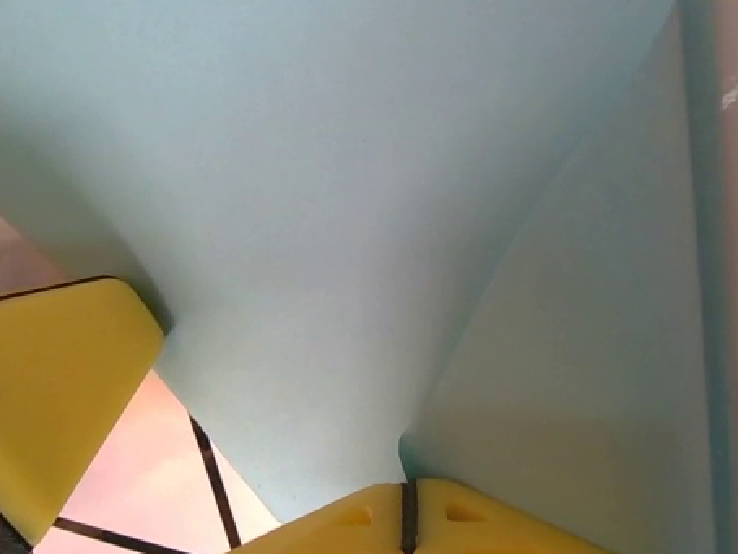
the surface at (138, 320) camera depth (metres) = 0.113
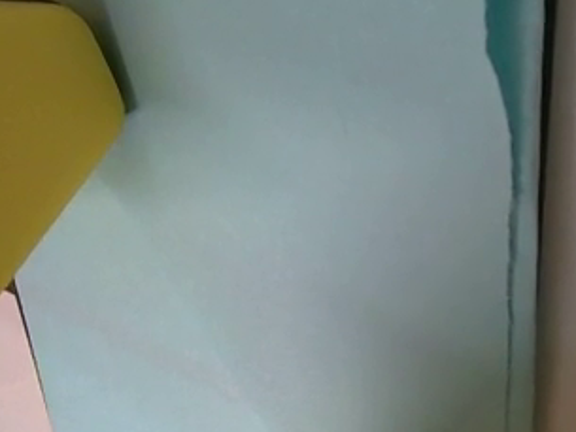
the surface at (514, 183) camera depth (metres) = 0.061
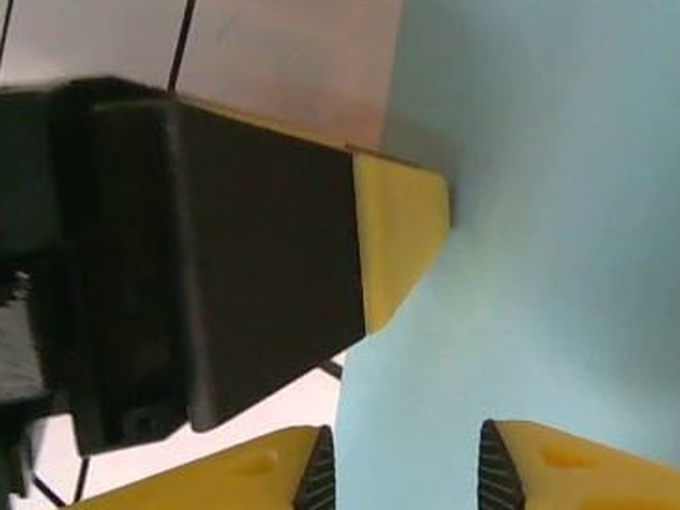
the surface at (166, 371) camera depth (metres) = 0.137
